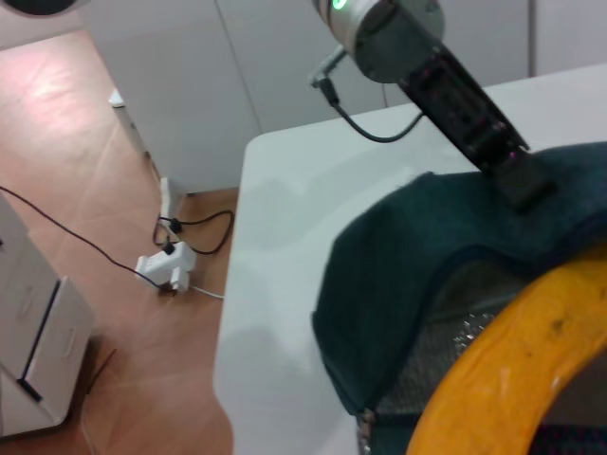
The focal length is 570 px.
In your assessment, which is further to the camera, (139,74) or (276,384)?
(139,74)

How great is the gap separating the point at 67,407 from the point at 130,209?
808 mm

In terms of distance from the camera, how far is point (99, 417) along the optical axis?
1.365 metres

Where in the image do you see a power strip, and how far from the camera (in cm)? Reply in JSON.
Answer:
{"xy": [167, 269], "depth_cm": 161.1}

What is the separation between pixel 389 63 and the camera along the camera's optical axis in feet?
1.204

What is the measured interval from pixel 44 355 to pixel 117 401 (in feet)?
0.664

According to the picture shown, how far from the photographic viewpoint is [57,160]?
7.759 feet

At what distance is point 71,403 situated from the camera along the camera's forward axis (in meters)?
1.416

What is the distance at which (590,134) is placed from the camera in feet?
2.051

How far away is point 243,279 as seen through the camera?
57.0cm

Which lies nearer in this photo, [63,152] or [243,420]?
[243,420]

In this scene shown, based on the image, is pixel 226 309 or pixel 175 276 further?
pixel 175 276

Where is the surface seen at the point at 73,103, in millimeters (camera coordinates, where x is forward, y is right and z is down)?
(2722, -1109, -596)

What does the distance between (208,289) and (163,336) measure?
178 millimetres

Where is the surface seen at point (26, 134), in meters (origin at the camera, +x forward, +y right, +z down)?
(2.589, -1.266, -0.431)

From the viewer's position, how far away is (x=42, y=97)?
2.842 m

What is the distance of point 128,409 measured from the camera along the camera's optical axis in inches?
53.75

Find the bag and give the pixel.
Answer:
(417, 275)

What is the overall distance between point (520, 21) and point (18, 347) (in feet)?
4.328
